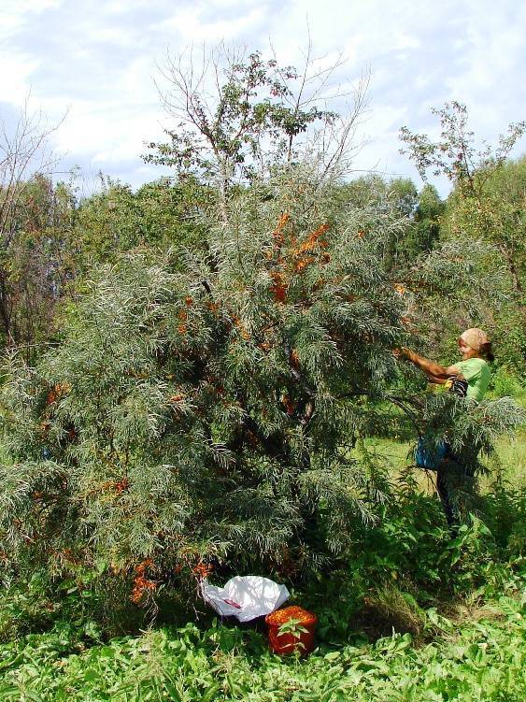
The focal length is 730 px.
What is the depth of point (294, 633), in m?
3.86
